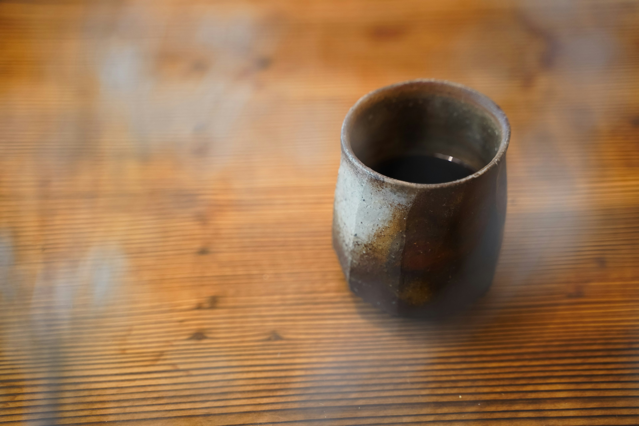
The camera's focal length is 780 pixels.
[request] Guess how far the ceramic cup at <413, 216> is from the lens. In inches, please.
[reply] It's 12.6 inches away.
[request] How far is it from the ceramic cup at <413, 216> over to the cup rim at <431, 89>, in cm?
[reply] I get 7.4 centimetres.
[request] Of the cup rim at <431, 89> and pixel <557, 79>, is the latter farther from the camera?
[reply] Yes.
